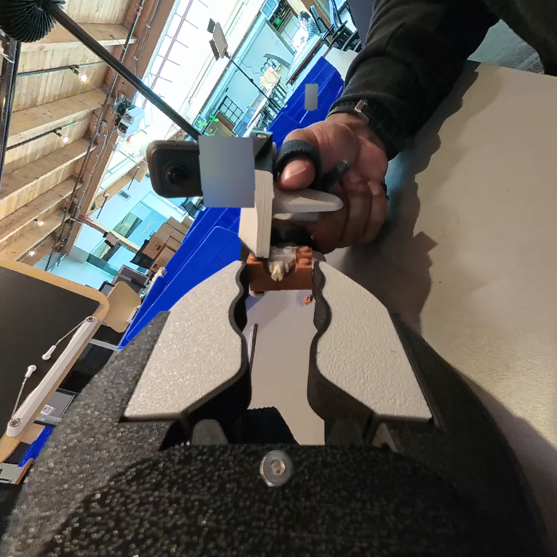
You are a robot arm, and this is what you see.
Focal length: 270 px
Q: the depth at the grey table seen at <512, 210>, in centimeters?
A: 15.8 cm.
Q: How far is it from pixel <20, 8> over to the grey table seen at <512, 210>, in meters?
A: They're about 1.867 m apart.
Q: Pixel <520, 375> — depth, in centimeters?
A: Looks like 11.2 cm.
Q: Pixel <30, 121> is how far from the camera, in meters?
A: 3.965 m or so.
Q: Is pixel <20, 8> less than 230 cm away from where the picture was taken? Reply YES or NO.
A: YES
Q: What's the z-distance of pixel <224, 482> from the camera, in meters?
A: Somewhere near 0.046 m.
